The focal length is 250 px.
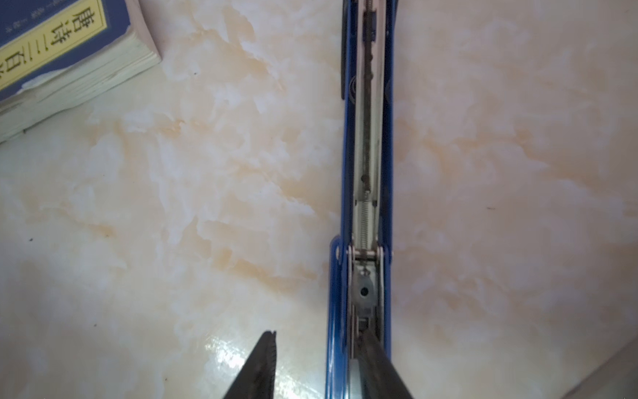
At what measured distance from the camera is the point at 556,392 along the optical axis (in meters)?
0.126

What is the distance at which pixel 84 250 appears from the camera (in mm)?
150

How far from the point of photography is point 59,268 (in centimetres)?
15.1

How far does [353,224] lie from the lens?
0.119m

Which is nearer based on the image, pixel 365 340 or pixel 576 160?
pixel 365 340

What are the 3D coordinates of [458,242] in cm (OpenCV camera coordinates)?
(7.7, 2.2, 13.5)

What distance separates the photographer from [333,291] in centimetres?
13.2

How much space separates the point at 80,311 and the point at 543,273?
0.269 metres

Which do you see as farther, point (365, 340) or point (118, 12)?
point (118, 12)

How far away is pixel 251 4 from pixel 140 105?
3.61 inches

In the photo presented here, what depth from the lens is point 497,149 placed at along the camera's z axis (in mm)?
137

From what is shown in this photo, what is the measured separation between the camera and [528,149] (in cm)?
13.6

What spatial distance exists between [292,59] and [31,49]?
0.156 m

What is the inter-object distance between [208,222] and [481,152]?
0.162 meters

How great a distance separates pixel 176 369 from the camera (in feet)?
0.461

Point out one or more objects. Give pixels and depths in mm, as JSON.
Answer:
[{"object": "dark blue book", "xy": [43, 43], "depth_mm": 144}]

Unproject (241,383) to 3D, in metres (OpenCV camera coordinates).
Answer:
(-0.022, 0.048, 0.067)

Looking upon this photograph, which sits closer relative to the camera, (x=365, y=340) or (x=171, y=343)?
(x=365, y=340)
